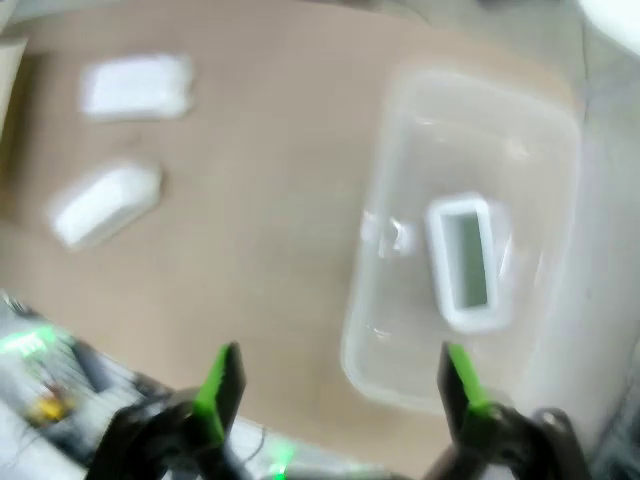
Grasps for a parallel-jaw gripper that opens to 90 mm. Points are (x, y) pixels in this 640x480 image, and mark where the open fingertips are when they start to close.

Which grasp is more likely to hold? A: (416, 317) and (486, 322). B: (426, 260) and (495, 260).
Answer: B

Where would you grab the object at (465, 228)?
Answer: [[425, 260], [496, 260]]

